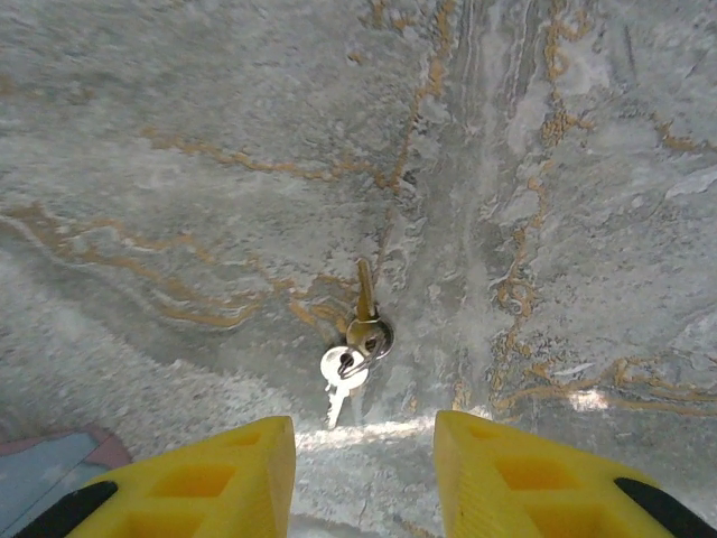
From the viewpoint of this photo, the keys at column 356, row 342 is 13 centimeters away.
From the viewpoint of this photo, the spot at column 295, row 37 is 11 centimeters away.
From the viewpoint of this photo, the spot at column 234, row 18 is 11 centimeters away.
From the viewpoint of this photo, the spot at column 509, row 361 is 13 centimeters away.
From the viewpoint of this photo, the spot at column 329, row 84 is 11 centimeters away.
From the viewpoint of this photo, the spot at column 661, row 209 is 11 centimeters away.
